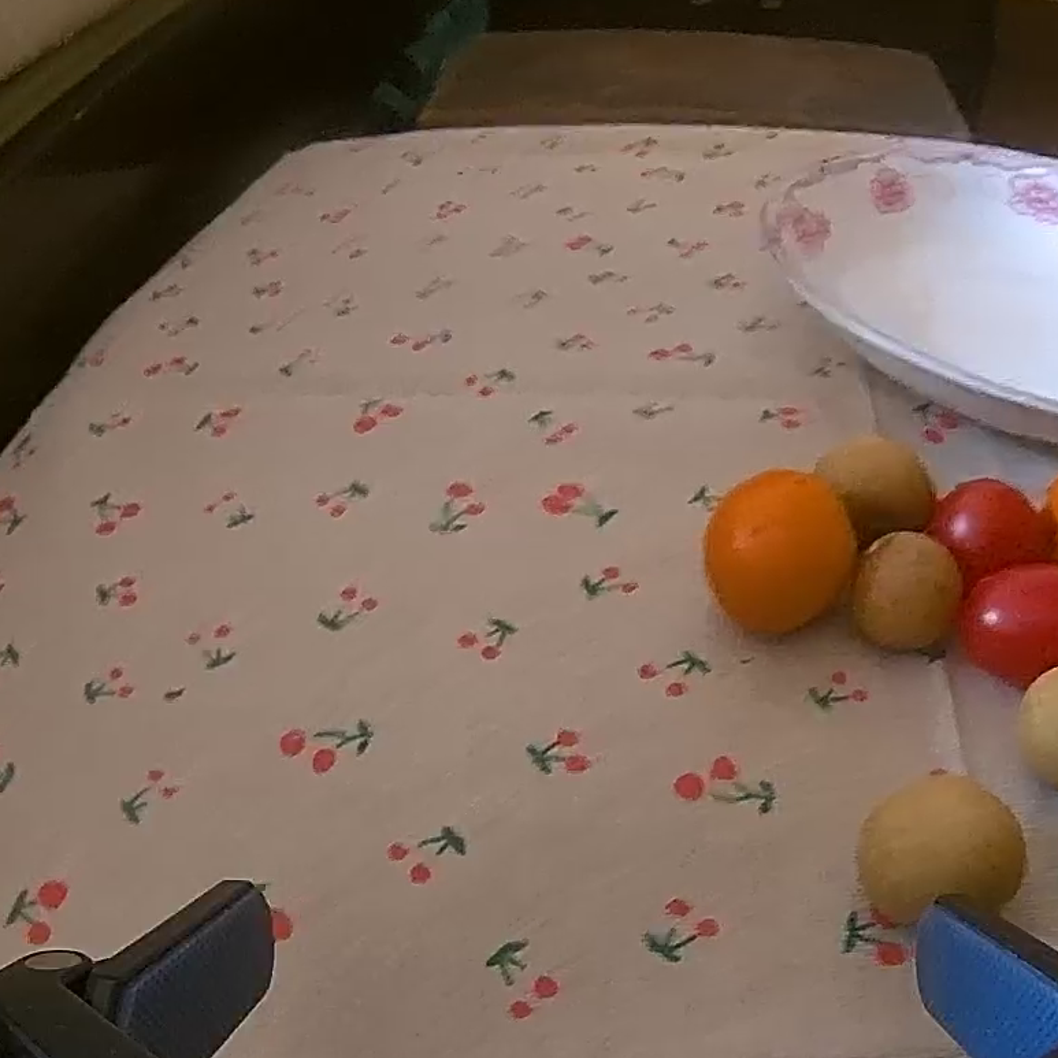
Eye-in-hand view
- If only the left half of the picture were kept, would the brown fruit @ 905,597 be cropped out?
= yes
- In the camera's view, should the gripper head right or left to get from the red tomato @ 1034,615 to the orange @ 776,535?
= left
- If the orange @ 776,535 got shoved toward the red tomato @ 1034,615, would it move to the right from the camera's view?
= yes
